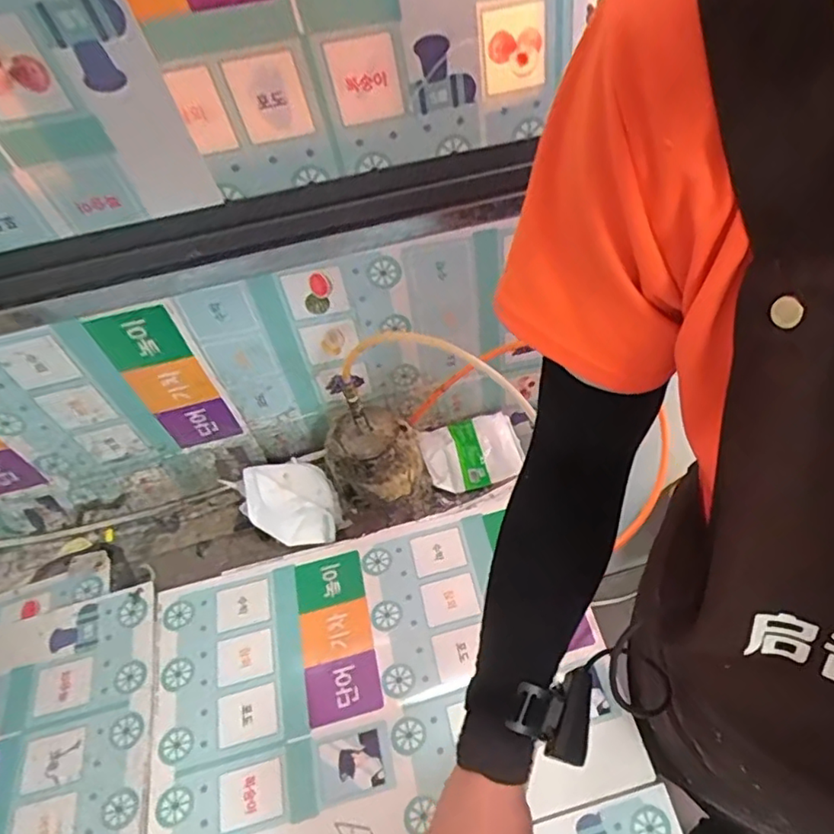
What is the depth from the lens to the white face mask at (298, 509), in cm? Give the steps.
Opposite edges: (241, 508), (342, 508)
True size across the view ≈ 14.0 cm
Size in the image = 342 - 241 = 101 px
Focal length ≈ 600 px
Distance = focal length × true size / size in the image = 600 × 14.0 / 101 = 83.2 cm
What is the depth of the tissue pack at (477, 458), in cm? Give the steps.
Opposite edges: (426, 468), (519, 441)
True size across the view ≈ 14.4 cm
Size in the image = √((519 - 426)² + (468 - 441)²) = 97 px
Distance = focal length × true size / size in the image = 600 × 14.4 / 97 = 89.1 cm
